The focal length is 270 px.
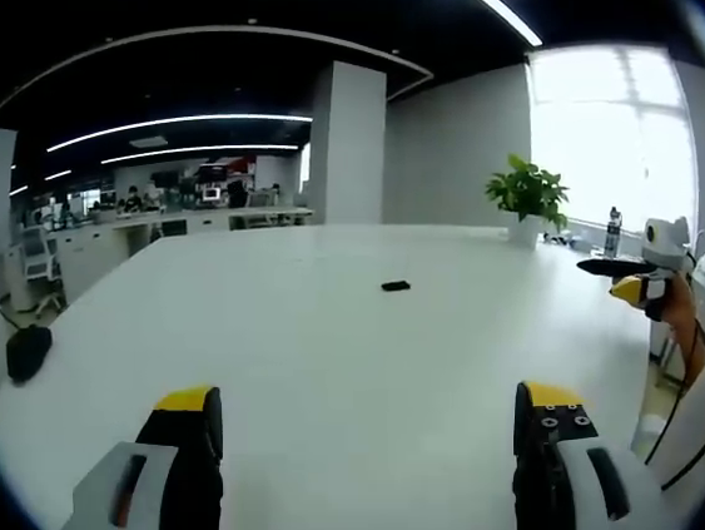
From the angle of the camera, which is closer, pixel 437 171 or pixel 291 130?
pixel 437 171

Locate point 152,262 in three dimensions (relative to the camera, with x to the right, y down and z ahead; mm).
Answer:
(-451, -6, 472)

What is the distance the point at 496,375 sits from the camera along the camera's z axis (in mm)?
186

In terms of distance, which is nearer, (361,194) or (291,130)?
(361,194)

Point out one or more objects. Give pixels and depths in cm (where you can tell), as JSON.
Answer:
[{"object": "bottle", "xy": [611, 231]}, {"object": "small black plastic buckle", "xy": [395, 286], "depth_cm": 39.5}, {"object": "potted plant", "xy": [527, 196], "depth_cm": 84.5}, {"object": "wide white table", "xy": [323, 327], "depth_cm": 27.0}]

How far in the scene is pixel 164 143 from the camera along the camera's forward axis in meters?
3.882

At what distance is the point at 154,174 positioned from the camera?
401.4cm

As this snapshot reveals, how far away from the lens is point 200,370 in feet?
0.596

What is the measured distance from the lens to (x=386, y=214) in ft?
13.783

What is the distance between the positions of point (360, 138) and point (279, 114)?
193.6 cm

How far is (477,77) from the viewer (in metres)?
2.288

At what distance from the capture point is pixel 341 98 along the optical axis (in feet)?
10.074

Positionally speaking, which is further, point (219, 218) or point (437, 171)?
point (437, 171)

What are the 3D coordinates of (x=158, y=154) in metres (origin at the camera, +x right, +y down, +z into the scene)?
(-3.896, -2.197, 3.914)

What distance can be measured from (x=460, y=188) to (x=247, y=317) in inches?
120.96

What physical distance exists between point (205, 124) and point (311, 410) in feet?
18.592

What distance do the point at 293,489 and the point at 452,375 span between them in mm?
150

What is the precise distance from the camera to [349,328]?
0.882ft
